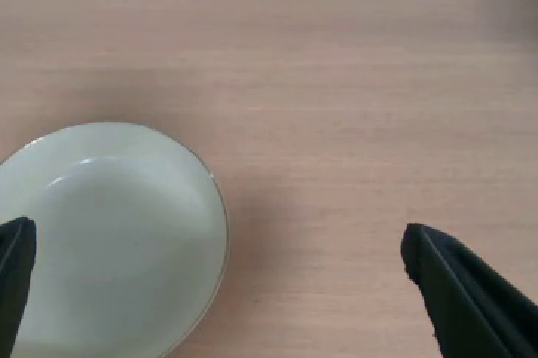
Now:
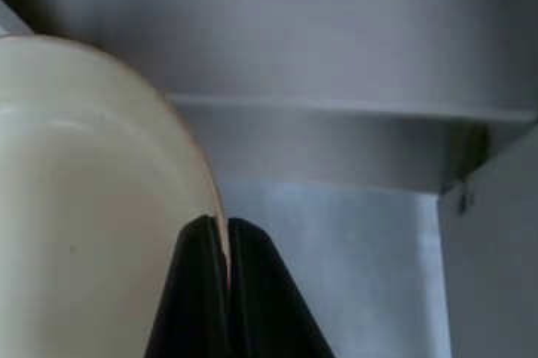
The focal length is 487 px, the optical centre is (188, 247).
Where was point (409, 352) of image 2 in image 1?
out of view
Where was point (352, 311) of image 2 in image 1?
out of view
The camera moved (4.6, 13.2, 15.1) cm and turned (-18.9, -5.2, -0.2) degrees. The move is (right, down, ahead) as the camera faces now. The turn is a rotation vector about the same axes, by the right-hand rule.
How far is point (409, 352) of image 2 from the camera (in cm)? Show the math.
In image 1: out of view, so can't triangulate
Depth by eye ≈ 70.6 cm
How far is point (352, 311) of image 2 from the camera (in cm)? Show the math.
In image 1: out of view, so can't triangulate
Depth by eye ≈ 73.2 cm
